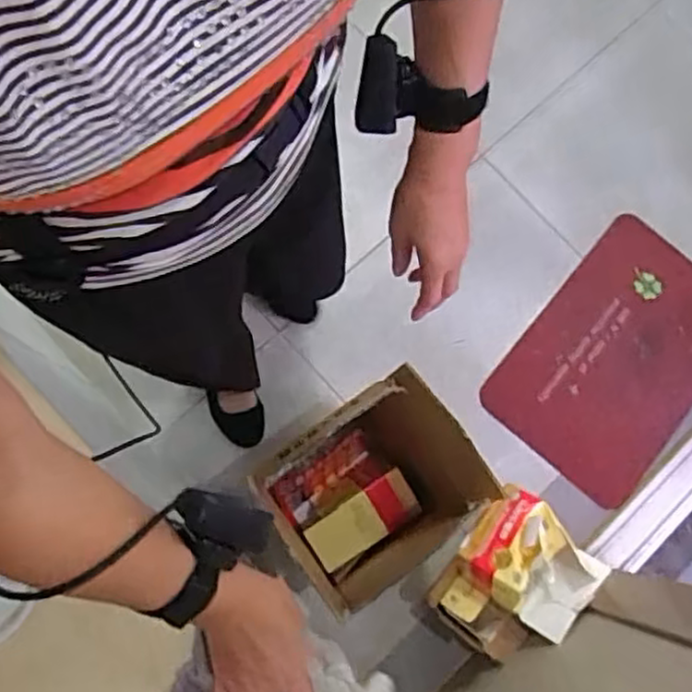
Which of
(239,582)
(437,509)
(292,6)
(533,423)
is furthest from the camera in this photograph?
(533,423)

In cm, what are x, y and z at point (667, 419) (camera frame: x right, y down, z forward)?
(67.3, 15.4, 149.9)

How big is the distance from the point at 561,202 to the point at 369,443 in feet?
2.432

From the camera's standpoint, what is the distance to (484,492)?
946mm

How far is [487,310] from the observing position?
5.052ft

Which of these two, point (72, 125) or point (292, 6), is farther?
point (292, 6)

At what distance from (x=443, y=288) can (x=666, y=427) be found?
105.1 cm

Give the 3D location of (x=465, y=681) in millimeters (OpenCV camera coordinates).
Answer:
(207, 581, 1240)

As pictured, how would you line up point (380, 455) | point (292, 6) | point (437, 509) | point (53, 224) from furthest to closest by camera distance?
point (380, 455), point (437, 509), point (53, 224), point (292, 6)

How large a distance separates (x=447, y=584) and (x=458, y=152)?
0.895 metres

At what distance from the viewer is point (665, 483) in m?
1.478

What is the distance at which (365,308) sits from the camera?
140.6 cm

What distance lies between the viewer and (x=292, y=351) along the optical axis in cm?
142.9

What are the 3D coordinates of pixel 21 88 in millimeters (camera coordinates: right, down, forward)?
(-112, -89, 247)

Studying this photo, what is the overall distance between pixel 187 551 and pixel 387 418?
78.5 centimetres

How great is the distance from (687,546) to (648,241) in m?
0.648

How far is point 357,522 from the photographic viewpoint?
1.205 metres

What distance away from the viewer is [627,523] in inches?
57.31

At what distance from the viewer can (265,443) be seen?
1389 millimetres

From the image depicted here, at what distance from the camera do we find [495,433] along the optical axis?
57.94 inches

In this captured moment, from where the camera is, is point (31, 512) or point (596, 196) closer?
point (31, 512)

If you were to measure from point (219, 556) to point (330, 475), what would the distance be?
34.57 inches
